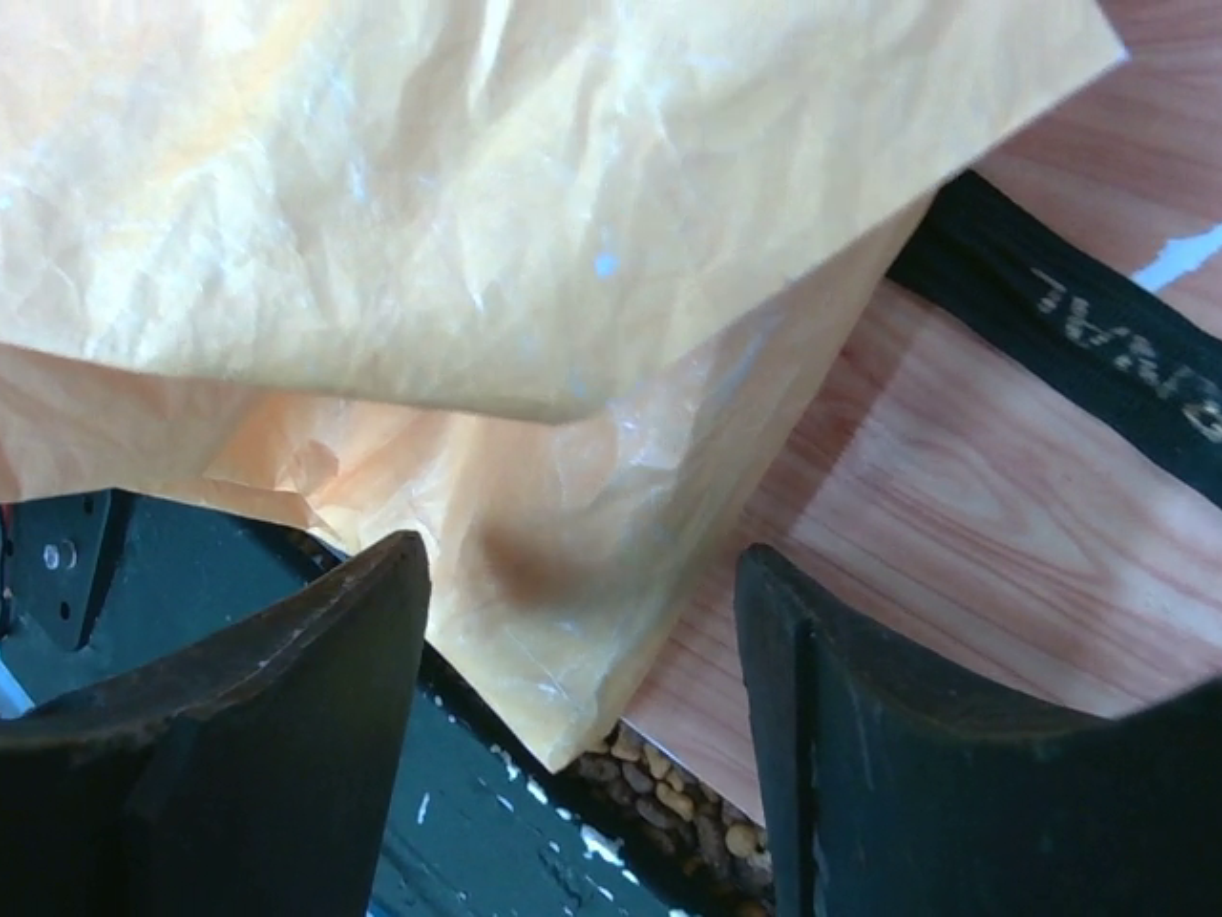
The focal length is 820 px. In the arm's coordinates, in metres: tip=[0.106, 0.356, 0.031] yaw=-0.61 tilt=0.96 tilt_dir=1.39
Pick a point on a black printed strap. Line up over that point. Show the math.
Black printed strap: at (1179, 392)
Spot straight below the gripper: (579, 553)
Error right in the picture ≈ 0.091 m
Error up in the picture ≈ 0.027 m
Picture right, in the arm's axes = (cos(yaw), sin(yaw)) = (cos(-0.61), sin(-0.61)) = (0.820, -0.573)
Picture up, in the arm's axes = (-sin(yaw), cos(yaw)) = (0.573, 0.820)
Move = error right × picture right + error up × picture up = 0.091 × (0.820, -0.573) + 0.027 × (0.573, 0.820) = (0.090, -0.030) m
Target = tip + move = (0.106, 0.356) + (0.090, -0.030) = (0.196, 0.326) m
Distance to move = √(0.090² + (-0.030)²) = 0.095 m
Lined up before moving (within 0.02 m)? 0.095 ≥ 0.02, so no
